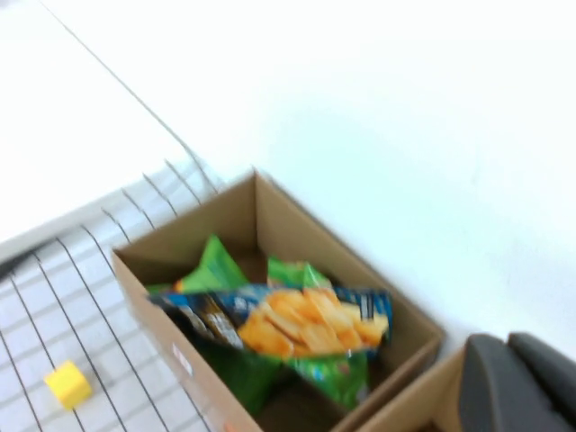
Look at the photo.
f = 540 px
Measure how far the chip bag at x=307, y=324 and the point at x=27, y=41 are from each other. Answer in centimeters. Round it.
About 92cm.
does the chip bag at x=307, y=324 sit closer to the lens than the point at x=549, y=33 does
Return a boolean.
False
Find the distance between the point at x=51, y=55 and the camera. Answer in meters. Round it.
About 1.07m.
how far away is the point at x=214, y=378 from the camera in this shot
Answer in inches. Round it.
About 20in.
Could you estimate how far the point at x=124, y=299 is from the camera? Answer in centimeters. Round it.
About 75cm.
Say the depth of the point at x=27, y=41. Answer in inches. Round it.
About 43in.
